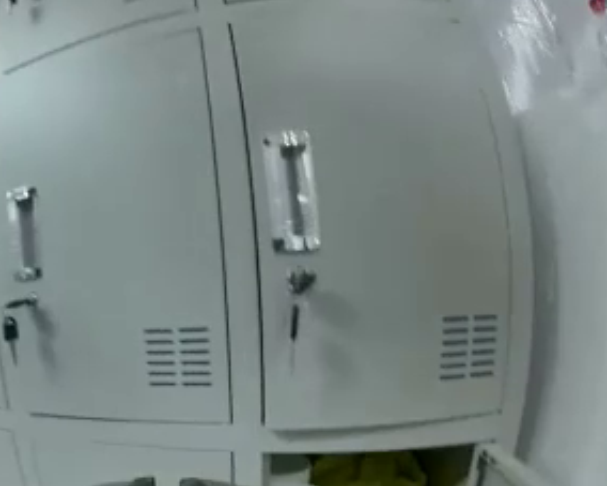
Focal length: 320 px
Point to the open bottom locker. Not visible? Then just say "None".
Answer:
x=383, y=444
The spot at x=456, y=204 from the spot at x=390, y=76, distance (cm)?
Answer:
About 14.8cm.
